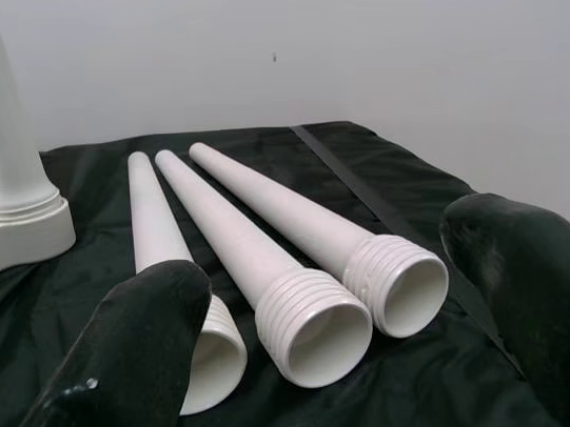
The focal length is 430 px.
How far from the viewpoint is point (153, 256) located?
0.771 ft

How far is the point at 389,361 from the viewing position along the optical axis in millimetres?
207

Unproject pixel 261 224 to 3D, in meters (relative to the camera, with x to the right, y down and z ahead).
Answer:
(-0.018, 0.009, 0.333)

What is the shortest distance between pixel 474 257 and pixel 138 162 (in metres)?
0.402

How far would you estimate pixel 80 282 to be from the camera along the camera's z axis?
0.284 metres

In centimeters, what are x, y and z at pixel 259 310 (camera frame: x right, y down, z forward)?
(-1.2, 4.6, 20.0)

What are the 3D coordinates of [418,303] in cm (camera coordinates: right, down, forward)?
(7.1, 4.8, 22.7)

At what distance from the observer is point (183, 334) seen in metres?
0.082

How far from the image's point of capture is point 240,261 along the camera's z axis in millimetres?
238

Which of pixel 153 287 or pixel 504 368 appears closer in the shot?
pixel 153 287

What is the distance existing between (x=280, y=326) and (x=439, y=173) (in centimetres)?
31.0

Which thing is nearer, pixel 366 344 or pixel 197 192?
pixel 366 344

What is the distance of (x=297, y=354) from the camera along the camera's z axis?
202 millimetres

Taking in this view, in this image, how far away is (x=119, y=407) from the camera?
62 mm

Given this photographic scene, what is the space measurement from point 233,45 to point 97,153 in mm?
239

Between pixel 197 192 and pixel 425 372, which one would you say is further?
pixel 197 192

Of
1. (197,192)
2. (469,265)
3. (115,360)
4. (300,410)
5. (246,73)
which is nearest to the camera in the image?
(115,360)

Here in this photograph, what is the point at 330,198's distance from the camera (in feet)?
1.275

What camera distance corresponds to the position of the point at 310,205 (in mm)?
291

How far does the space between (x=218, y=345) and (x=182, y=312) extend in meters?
0.119

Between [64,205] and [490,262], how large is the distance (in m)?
0.307

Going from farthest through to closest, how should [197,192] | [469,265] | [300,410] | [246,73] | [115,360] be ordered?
[246,73]
[197,192]
[300,410]
[469,265]
[115,360]

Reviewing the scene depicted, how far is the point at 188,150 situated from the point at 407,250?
1.255 feet
